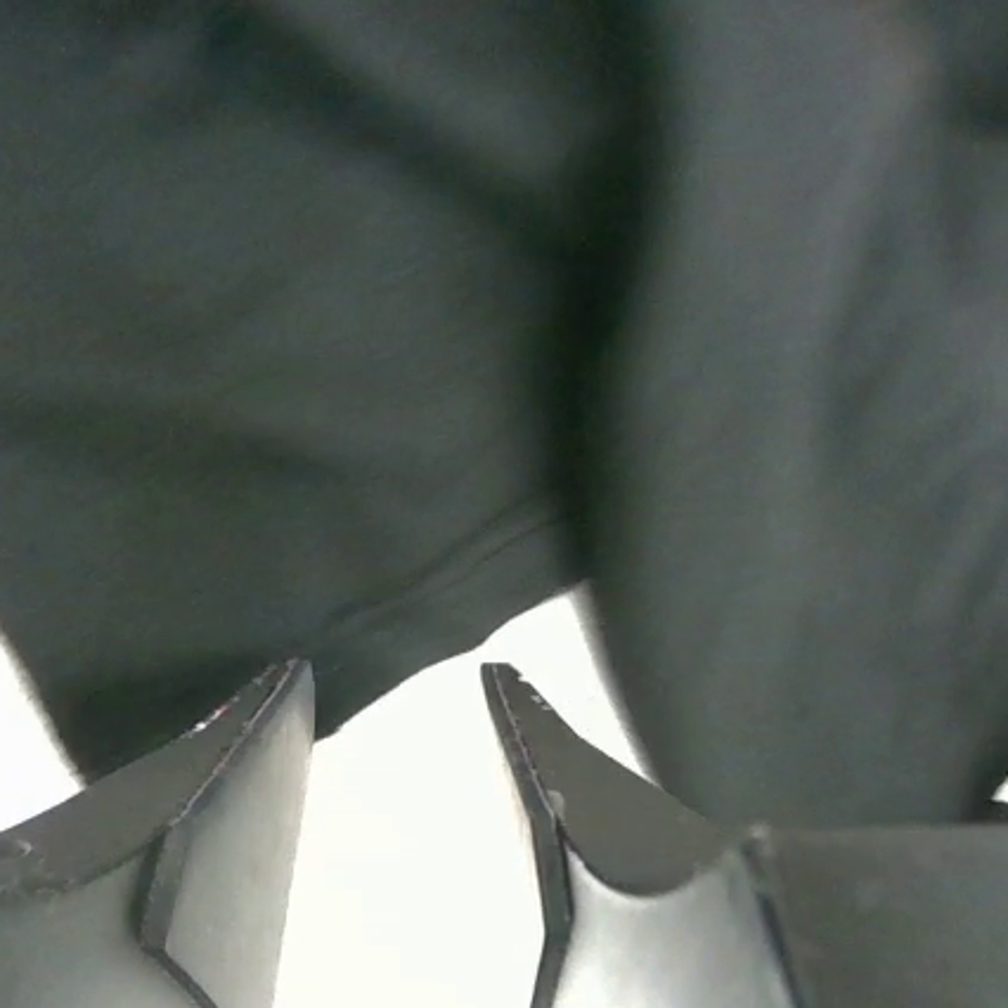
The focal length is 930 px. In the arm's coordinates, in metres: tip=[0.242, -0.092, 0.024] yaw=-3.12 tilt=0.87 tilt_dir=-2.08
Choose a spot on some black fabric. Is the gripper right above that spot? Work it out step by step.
Black fabric: pixel (261, 330)
Going straight down, the gripper lands at: (337, 657)
Gap right in the picture ≈ -0.012 m
Gap up in the picture ≈ 0.057 m
Picture right, in the arm's axes = (cos(yaw), sin(yaw)) = (cos(-3.12), sin(-3.12)) = (-1.000, -0.022)
Picture up, in the arm's axes = (-sin(yaw), cos(yaw)) = (0.022, -1.000)
Move = gap right · picture right + gap up · picture up = -0.012 · (-1.000, -0.022) + 0.057 · (0.022, -1.000) = (0.013, -0.057) m
Goal = tip + move = (0.242, -0.092) + (0.013, -0.057) = (0.255, -0.149) m
Length of the move = √(0.013² + (-0.057)²) = 0.058 m
Lined up (within 0.02 m)? 0.058 ≥ 0.02, so no
